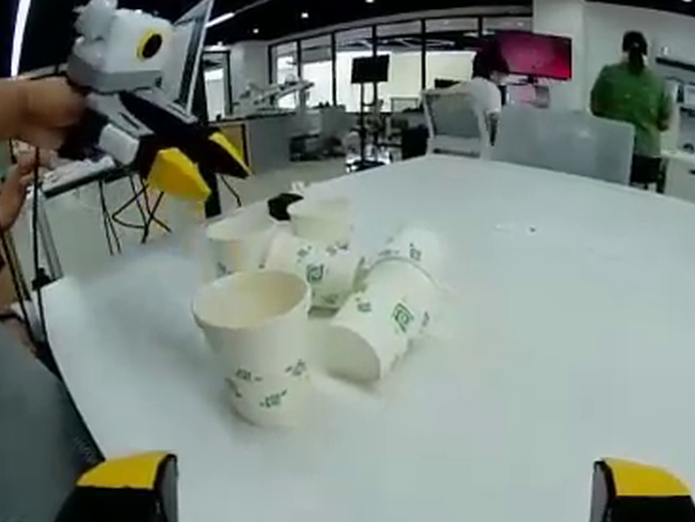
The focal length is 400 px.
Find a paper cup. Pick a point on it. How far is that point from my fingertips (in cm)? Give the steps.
Where the fingertips would meet: pixel (415, 416), depth ≈ 12.8 cm
Paper cup: pixel (414, 245), depth ≈ 37.2 cm
Ahead = object depth − fingertip depth = 37.2 − 12.8 = 24.4 cm
Right of the fingertips ≈ 2.0 cm
Down from the fingertips ≈ -6.2 cm
Distance = √(ahead² + right² + down²) = √(24.4² + 2.0² + (-6.2)²) = 25.3 cm
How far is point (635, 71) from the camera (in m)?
1.585
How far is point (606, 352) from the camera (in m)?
0.322
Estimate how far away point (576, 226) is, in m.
0.634
